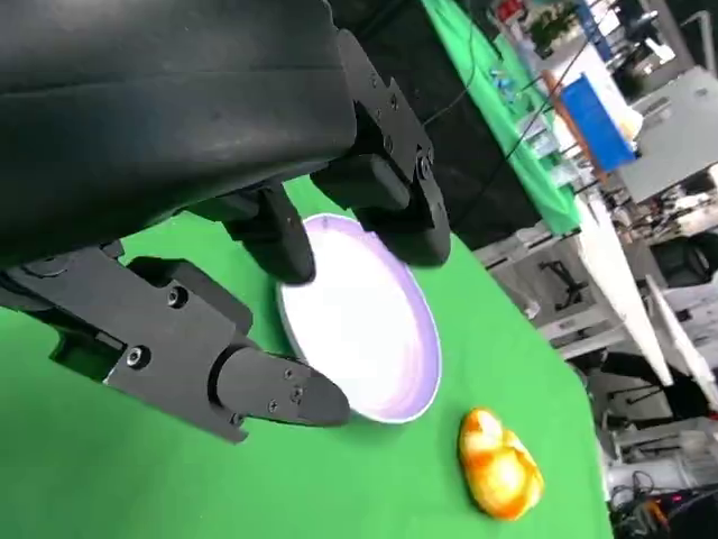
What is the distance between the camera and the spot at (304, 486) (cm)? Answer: 28.9 centimetres
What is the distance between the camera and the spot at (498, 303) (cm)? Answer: 68.2 centimetres
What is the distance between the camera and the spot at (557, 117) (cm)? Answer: 107.6 centimetres
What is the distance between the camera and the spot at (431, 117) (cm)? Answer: 97.1 centimetres
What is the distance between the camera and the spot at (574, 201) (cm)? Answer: 118.6 centimetres
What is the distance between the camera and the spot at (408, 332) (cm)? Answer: 45.3 centimetres
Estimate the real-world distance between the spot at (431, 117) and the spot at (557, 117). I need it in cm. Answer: 34.3 centimetres
